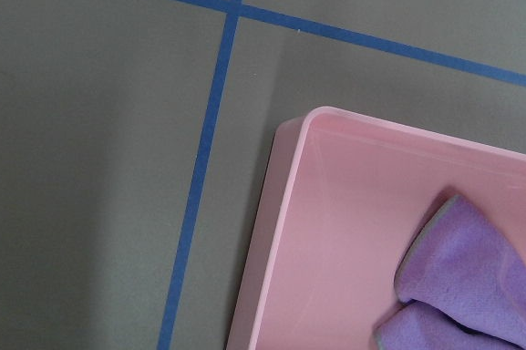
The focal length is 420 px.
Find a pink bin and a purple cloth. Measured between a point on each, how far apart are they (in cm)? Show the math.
Pink bin: pixel (355, 181), depth ~ 36.2 cm
Purple cloth: pixel (460, 267), depth ~ 34.7 cm
Offset in the image plane ~ 10.7 cm
Depth offset = 36.2 - 34.7 = 1.5 cm
Distance = sqrt(offset in the image plane**2 + depth offset**2) = sqrt(10.7**2 + 1.5**2) = 10.8 cm
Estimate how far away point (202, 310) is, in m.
0.350
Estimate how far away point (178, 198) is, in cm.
34.4
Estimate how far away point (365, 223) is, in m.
0.365
